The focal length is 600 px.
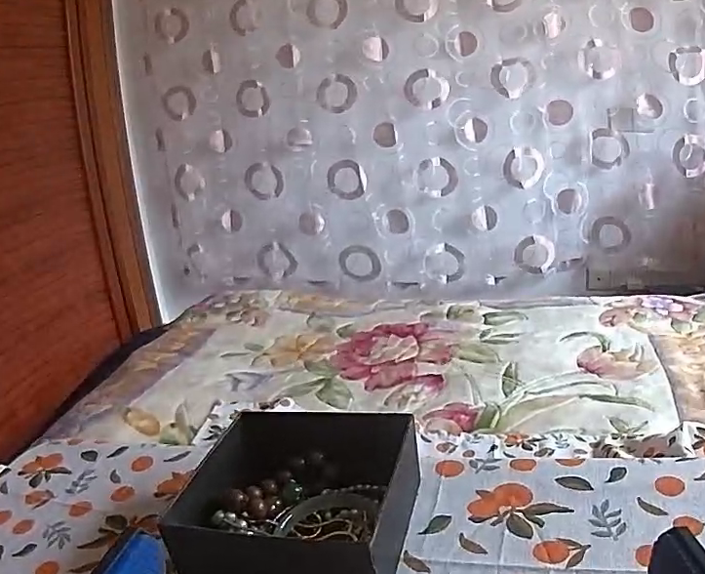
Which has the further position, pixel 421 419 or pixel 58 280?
pixel 58 280

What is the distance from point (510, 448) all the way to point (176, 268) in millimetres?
1933

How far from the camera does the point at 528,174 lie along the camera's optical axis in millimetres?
2071

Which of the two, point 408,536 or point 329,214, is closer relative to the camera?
point 408,536

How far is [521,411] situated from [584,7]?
1563 millimetres

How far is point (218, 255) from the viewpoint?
243.7 cm

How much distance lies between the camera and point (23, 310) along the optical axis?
3.708 ft

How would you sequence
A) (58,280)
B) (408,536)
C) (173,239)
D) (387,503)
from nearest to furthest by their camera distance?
(387,503) → (408,536) → (58,280) → (173,239)

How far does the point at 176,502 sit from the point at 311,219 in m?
2.015

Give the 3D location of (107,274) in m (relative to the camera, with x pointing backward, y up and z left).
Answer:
(-1.426, 0.044, 0.615)

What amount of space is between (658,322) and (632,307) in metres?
0.098

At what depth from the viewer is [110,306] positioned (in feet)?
4.687

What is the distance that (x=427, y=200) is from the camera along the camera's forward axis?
2185 millimetres

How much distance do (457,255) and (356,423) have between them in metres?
1.880

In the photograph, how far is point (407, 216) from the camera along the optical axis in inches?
87.30

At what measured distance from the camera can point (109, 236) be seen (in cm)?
144.2

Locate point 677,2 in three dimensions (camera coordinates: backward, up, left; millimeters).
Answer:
(-1720, 1046, -1095)

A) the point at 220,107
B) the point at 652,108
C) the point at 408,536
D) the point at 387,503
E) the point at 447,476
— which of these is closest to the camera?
the point at 387,503

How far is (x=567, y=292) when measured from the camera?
2.164 meters

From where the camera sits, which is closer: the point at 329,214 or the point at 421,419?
the point at 421,419

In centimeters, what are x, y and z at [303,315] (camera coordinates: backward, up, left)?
(-151.7, -7.2, 12.3)

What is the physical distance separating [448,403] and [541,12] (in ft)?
4.996

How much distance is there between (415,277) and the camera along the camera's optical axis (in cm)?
228.4
